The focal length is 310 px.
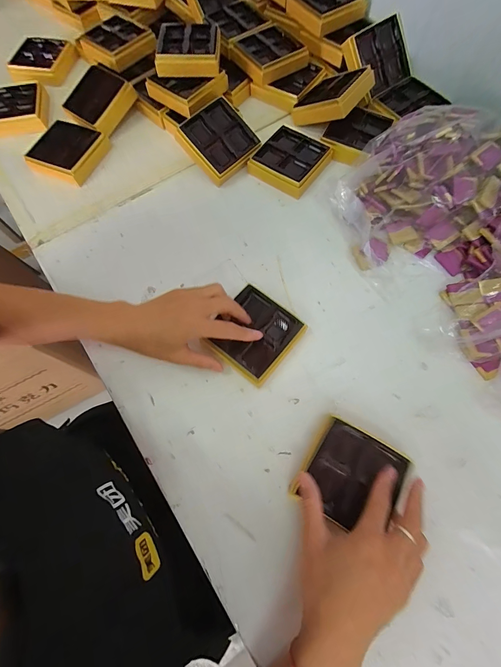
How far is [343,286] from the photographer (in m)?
0.428

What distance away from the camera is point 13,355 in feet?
2.346

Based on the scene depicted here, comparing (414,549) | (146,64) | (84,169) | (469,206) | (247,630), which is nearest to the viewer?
(414,549)

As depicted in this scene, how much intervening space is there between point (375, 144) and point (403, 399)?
0.361 metres

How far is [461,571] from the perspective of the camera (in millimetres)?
311

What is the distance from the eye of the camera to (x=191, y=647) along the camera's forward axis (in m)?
0.421

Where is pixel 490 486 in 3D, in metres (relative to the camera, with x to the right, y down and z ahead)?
(0.264, 0.168, 0.338)

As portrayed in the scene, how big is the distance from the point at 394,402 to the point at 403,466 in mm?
76

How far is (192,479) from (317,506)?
0.141 metres

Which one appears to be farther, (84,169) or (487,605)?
(84,169)

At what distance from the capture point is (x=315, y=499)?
11.74 inches

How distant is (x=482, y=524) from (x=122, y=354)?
45.1 centimetres

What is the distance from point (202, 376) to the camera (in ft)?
1.270

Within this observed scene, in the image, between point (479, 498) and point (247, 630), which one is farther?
point (479, 498)

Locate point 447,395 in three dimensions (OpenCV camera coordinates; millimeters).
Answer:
(238, 76, 373)

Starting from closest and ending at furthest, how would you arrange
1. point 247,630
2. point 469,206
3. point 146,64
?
point 247,630
point 469,206
point 146,64

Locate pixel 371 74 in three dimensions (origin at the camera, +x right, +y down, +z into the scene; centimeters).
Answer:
(19.2, -41.1, 49.0)

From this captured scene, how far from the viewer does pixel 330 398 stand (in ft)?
1.226

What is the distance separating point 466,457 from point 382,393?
11.0 centimetres

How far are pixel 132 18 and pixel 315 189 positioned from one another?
51.4 cm

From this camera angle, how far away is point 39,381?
2.897 ft

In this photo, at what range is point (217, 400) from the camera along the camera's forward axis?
0.378m

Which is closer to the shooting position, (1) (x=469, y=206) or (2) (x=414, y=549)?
(2) (x=414, y=549)
